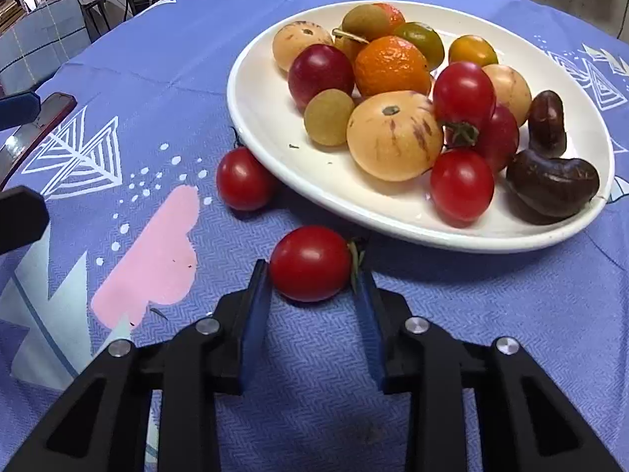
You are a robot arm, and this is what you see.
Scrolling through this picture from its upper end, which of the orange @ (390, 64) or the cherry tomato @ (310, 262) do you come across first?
the orange
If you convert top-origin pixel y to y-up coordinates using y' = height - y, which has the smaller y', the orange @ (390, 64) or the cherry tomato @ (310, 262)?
the cherry tomato
